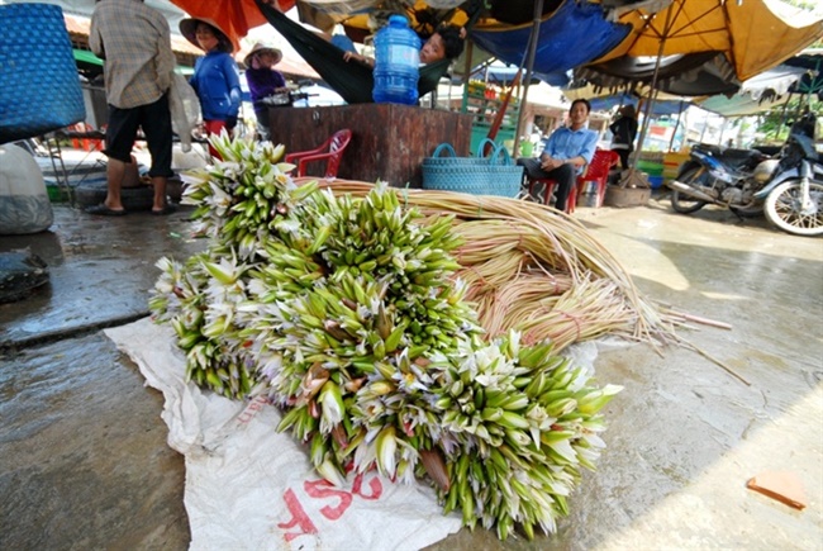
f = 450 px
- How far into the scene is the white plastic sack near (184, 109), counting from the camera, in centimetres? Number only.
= 336.7
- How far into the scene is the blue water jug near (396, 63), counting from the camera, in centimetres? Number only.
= 241.2
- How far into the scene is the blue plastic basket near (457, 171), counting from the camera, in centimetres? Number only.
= 222.3
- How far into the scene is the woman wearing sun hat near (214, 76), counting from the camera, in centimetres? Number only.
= 365.6
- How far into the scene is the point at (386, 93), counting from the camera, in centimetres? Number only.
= 243.6
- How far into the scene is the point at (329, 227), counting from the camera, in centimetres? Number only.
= 143.9
